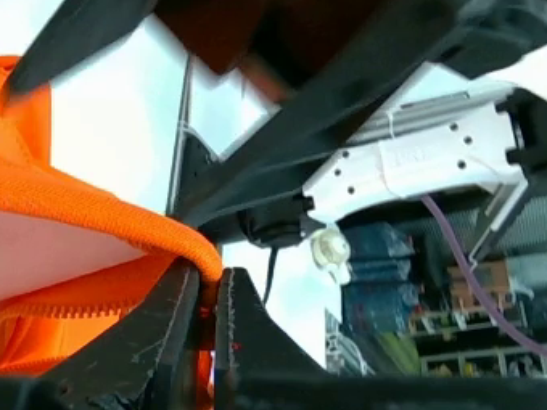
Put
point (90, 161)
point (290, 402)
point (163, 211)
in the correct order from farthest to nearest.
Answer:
point (163, 211) → point (90, 161) → point (290, 402)

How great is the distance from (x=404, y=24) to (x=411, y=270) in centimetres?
414.6

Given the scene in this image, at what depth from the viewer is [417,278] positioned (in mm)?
4200

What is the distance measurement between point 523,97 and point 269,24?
1.238 feet

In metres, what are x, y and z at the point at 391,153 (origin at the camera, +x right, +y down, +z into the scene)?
(0.108, -0.047, 0.588)

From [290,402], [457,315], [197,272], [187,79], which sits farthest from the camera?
[457,315]

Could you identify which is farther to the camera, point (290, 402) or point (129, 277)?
point (129, 277)

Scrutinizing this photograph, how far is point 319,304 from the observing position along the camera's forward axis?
1.083 meters

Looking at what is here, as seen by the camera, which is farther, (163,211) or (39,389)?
(163,211)

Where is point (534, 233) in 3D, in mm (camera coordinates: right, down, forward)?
(1912, 213, 4745)

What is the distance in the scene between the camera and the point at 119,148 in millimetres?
600

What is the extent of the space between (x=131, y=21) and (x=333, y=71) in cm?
8.1

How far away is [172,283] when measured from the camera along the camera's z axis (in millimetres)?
122

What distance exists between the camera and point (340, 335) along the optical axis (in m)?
1.118

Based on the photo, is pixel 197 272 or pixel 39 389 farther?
pixel 197 272

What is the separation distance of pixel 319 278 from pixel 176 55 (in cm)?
51.1

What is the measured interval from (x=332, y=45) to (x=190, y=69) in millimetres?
592

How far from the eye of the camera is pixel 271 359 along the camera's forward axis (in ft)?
0.284

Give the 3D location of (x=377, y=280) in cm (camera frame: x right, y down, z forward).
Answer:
(68.5, 50.3, 426.1)

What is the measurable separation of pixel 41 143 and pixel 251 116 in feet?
1.669

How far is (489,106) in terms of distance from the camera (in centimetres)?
55.2

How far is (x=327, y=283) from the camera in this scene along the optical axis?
1.147 m

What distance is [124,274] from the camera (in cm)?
16.3
